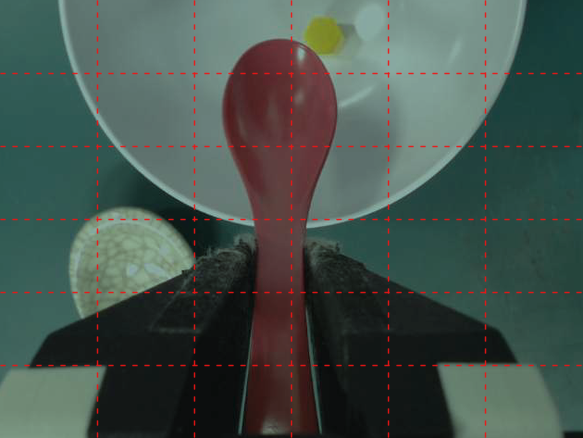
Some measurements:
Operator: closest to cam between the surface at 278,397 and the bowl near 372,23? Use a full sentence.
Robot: The surface at 278,397 and the bowl near 372,23 differ in depth, and the closer of them is the surface at 278,397.
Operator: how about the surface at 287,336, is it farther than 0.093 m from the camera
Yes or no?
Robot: Yes
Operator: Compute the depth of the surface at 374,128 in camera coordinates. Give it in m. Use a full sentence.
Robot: The distance from the camera to the surface at 374,128 is 0.219 m.
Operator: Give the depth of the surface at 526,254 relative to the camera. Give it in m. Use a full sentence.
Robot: Along the camera's viewing axis, the surface at 526,254 is 0.264 m out.
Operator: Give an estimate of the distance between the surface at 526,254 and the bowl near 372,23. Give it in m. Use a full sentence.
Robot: The distance from the surface at 526,254 to the bowl near 372,23 is 0.120 m.
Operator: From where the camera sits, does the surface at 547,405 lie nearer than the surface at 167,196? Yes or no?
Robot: Yes
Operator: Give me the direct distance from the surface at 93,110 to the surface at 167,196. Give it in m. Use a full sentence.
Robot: A string stretched from the surface at 93,110 to the surface at 167,196 would measure 0.086 m.
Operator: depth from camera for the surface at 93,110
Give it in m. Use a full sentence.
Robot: From the viewpoint of this photo, the surface at 93,110 is 0.202 m away.
